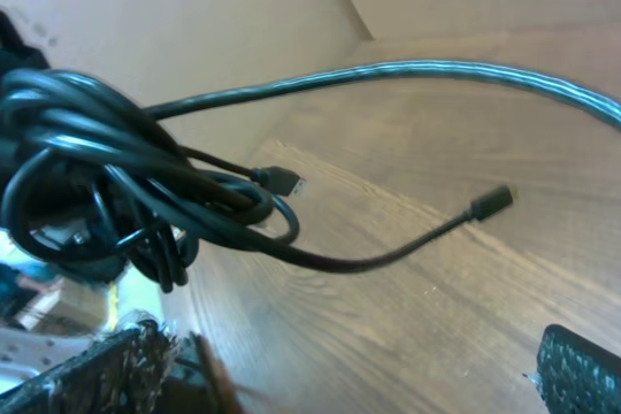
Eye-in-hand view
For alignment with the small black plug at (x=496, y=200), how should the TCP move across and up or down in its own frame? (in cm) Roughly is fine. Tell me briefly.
Shift 16 centimetres right and 11 centimetres down.
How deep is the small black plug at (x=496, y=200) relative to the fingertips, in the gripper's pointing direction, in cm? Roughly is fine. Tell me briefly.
Around 34 centimetres to go.
